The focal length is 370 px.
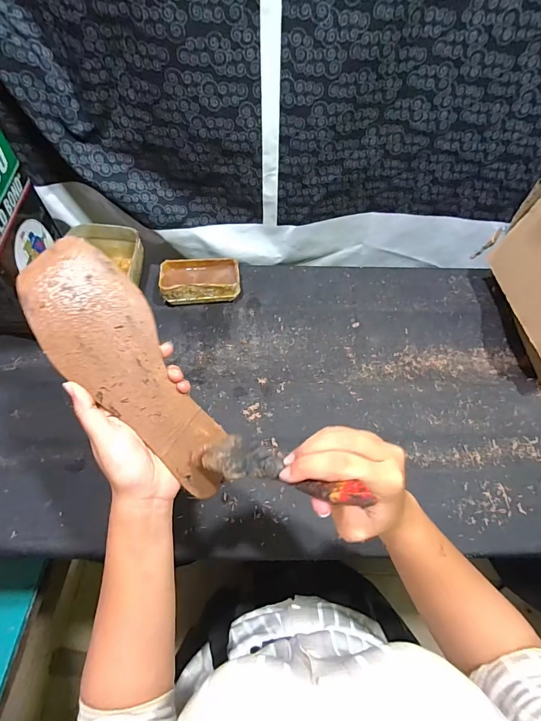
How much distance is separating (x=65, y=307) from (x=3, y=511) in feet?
1.056

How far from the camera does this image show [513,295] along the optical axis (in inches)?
22.08

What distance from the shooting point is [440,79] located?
0.607 m

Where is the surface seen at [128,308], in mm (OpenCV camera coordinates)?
(-119, -43, 312)

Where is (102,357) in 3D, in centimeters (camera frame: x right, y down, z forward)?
(-13.6, -0.2, 30.2)

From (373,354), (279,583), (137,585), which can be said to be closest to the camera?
(137,585)

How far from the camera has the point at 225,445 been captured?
0.313 m

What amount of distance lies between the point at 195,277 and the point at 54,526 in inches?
16.07

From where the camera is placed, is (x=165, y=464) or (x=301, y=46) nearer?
(x=165, y=464)

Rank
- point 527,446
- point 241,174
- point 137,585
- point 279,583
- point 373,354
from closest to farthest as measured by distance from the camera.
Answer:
point 137,585 < point 527,446 < point 373,354 < point 241,174 < point 279,583

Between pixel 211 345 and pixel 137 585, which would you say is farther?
pixel 211 345

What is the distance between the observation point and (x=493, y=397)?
0.551 m

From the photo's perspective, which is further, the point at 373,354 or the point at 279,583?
the point at 279,583

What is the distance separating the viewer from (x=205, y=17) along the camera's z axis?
1.653ft

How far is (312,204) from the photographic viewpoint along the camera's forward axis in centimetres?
76.2

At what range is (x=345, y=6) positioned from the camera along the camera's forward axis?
0.509m

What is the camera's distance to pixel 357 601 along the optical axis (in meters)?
1.080

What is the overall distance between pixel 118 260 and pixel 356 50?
1.634 feet

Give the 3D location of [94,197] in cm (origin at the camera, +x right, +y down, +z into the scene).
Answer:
(-38.5, -35.6, 81.4)

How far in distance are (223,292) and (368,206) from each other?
42.9cm

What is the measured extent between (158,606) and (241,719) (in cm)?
11.9

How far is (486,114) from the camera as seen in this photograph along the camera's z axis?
64.5cm

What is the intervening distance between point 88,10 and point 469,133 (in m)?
0.636
